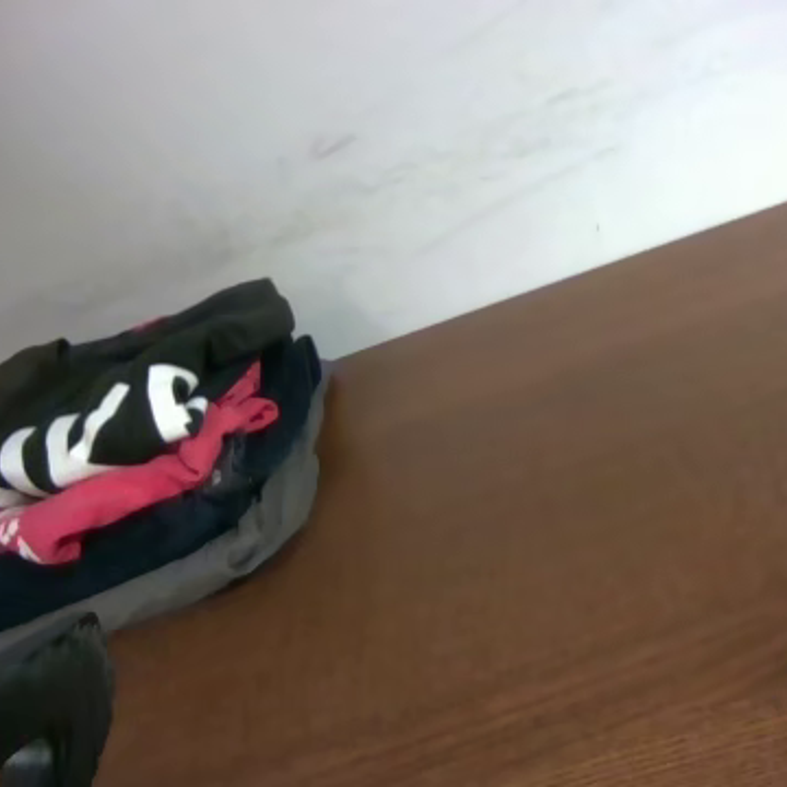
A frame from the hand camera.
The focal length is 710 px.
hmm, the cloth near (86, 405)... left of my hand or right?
left
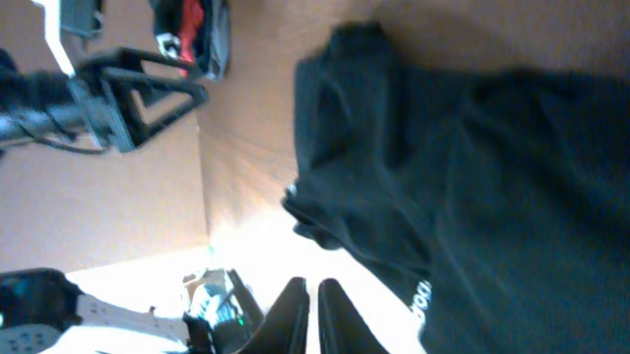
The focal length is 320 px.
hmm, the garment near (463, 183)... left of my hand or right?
right
